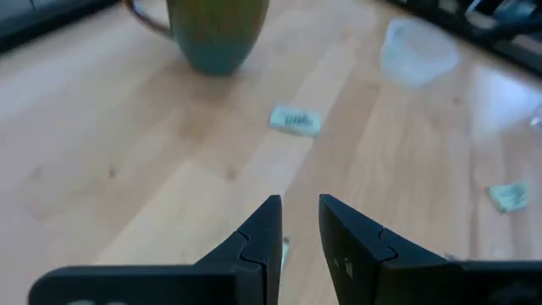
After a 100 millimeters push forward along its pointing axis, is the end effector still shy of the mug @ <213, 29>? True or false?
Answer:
true
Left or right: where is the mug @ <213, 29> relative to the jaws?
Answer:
left
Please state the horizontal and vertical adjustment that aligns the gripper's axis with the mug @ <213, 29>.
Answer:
67 millimeters left / 79 millimeters up
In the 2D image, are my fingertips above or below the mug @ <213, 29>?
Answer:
below
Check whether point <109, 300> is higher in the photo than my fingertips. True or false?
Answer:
false
